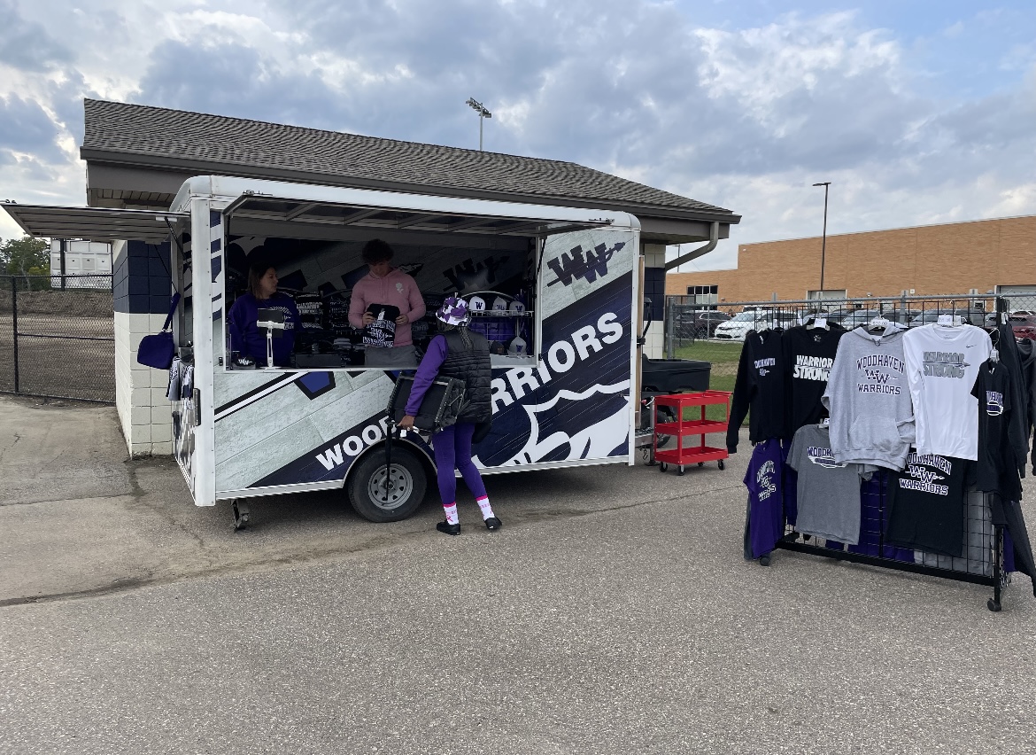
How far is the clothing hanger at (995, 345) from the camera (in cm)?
470.7
